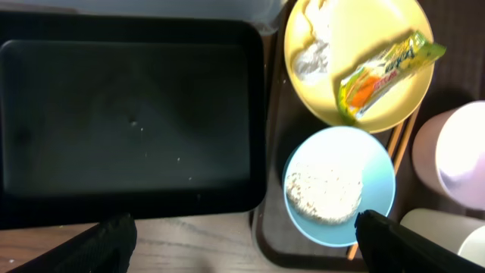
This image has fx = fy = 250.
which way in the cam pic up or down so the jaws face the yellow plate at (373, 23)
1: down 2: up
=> 2: up
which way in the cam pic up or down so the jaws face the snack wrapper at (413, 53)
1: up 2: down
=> 1: up
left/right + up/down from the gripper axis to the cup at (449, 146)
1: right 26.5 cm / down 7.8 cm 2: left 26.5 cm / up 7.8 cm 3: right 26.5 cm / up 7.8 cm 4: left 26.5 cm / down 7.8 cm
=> 1: right 26.5 cm / down 7.8 cm
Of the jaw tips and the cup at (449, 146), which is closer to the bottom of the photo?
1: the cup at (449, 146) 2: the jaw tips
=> 2: the jaw tips
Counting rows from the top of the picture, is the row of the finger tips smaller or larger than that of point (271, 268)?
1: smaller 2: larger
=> 1: smaller
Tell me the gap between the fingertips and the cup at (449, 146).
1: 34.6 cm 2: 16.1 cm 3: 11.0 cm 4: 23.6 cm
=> 1: 34.6 cm
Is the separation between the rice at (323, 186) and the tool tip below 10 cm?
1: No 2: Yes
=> 1: No
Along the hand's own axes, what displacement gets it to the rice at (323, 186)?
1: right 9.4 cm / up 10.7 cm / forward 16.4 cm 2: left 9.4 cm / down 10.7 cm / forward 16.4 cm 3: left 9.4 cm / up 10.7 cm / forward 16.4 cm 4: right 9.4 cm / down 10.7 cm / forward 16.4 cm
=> 4: right 9.4 cm / down 10.7 cm / forward 16.4 cm
